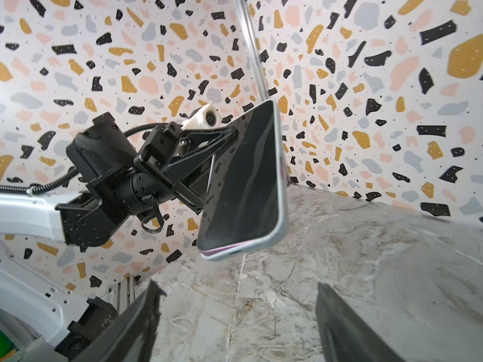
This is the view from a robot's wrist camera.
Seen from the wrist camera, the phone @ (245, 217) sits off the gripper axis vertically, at 0.4 cm up.
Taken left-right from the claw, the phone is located 0.6 cm to the right.
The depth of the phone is 13.7 cm.
